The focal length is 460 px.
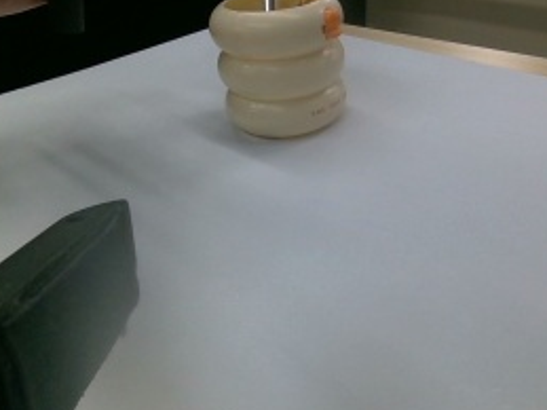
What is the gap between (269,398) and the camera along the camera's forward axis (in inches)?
7.53

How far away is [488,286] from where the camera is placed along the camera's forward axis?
0.216 metres

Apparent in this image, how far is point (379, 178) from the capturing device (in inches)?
11.97

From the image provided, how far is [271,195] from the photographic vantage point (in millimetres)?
306

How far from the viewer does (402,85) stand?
421mm

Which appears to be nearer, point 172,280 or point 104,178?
point 172,280

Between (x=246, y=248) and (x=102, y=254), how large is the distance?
0.624 feet

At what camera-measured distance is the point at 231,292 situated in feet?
0.793

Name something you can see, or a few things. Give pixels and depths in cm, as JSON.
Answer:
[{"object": "pot", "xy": [281, 68], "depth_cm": 32.9}]

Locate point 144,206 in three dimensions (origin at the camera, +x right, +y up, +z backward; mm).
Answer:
(-86, 0, -318)

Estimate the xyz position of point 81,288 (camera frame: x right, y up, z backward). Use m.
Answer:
(-0.029, -0.013, -0.073)

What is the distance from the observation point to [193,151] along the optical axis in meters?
0.372

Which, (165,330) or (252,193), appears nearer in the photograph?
(165,330)

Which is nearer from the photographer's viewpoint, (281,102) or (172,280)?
(172,280)

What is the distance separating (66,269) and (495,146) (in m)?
0.314

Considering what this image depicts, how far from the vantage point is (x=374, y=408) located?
17.9 centimetres

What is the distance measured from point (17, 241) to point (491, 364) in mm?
281

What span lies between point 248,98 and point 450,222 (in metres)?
0.179
